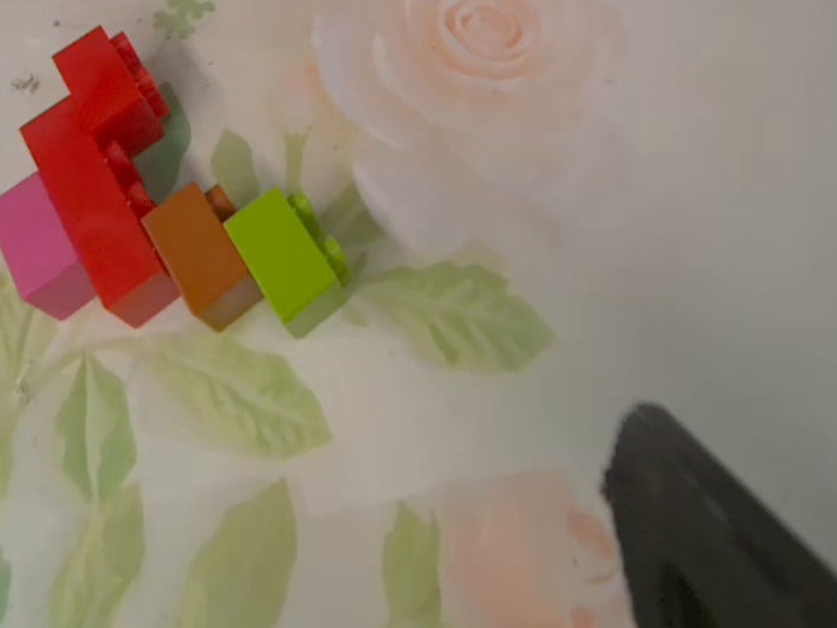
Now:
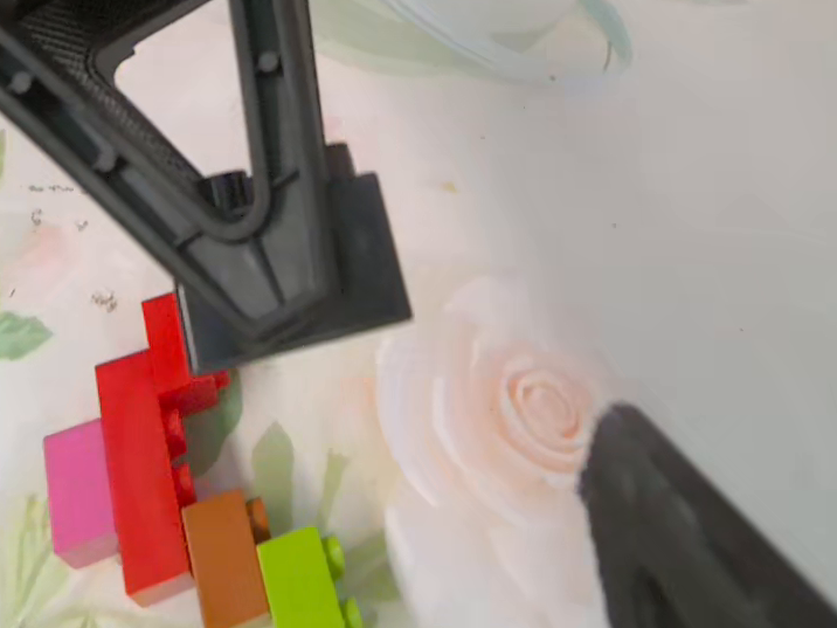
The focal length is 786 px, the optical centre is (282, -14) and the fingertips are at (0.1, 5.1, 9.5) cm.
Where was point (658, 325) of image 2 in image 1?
out of view
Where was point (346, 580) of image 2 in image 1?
[323, 228]
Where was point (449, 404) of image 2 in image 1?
[391, 55]
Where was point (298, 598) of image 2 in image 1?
[276, 253]
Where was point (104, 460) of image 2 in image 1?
[51, 204]
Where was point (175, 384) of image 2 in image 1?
[107, 115]
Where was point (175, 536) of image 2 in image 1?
[141, 243]
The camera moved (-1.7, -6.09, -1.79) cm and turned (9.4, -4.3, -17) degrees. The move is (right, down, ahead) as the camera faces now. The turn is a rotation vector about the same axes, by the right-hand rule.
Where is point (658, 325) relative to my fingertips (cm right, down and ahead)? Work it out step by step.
Same point in image 1: out of view, so can't triangulate
Depth ≈ 30.6 cm
Right of the camera ≈ 14.7 cm
Down from the camera ≈ 12.3 cm
Offset = (right, down, depth) - fingertips = (14.7, 12.3, 30.6) - (0.1, 5.1, 9.5) = (14.6, 7.2, 21.1) cm
Would the fingertips close on that exact spot? no
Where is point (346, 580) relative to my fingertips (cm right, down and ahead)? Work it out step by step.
Same point in image 1: (323, 228)
Lens distortion: small, but non-square pixels can throw off triangulation
Depth ≈ 25.6 cm
Right of the camera ≈ 2.1 cm
Down from the camera ≈ 18.0 cm
Offset = (right, down, depth) - fingertips = (2.1, 18.0, 25.6) - (0.1, 5.1, 9.5) = (2.0, 12.9, 16.1) cm
Would the fingertips close on that exact spot? no
